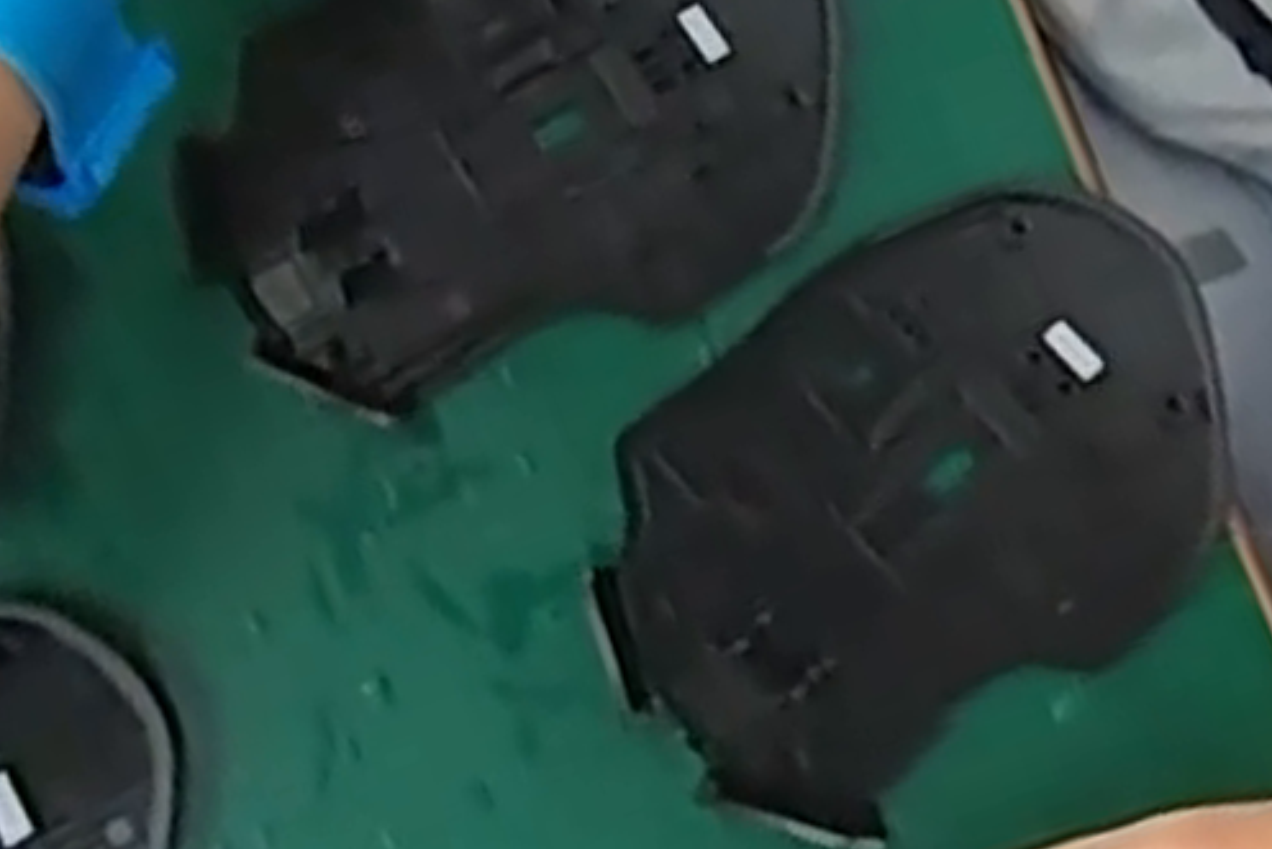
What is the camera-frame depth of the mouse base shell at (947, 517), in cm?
31.1
